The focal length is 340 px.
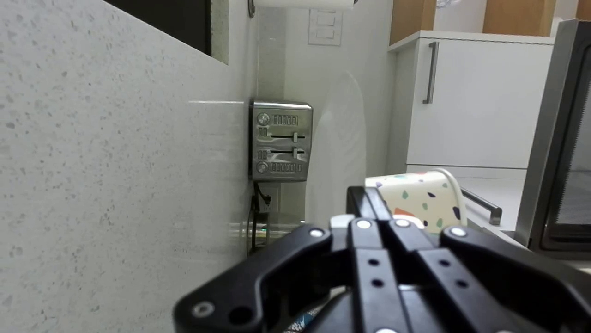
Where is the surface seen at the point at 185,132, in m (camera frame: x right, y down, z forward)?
(-0.128, -0.041, 0.388)

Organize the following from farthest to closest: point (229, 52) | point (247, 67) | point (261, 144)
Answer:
point (261, 144) > point (247, 67) > point (229, 52)

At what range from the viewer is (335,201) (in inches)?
7.37

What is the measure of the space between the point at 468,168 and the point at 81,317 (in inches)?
42.06

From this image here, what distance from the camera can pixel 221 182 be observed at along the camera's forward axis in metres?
0.61

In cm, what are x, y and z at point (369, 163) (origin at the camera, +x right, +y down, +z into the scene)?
(28.4, -1.6, 134.8)

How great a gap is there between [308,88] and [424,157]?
50.6cm

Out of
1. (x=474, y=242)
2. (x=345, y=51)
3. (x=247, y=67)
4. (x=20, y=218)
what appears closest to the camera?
(x=474, y=242)

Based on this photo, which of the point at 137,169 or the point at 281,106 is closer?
the point at 137,169

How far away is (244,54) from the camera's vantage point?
2.859ft

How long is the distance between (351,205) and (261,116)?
88.0cm

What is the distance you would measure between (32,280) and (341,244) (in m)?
0.14

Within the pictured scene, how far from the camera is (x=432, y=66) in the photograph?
96.3 centimetres

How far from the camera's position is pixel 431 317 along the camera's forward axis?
0.09 metres

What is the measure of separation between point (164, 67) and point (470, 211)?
66.1cm

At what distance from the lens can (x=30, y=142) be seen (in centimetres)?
15.2

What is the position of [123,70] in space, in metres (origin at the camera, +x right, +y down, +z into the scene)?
(-0.122, -0.068, 0.237)

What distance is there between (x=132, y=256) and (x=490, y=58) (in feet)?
3.44

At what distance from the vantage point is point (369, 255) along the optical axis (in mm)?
100

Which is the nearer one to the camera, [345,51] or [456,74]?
[456,74]

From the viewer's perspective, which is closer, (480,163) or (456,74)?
(456,74)

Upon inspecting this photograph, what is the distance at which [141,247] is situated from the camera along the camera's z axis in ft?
0.90

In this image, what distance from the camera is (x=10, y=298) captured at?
5.68 inches
